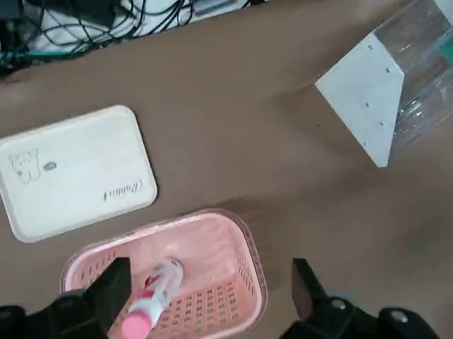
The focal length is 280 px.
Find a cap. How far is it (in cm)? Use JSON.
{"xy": [137, 325], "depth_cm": 36.8}
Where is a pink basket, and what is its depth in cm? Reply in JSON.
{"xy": [221, 299], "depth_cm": 51.7}
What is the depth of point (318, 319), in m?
0.087
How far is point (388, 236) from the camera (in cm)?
61.3
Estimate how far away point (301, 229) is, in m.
0.603
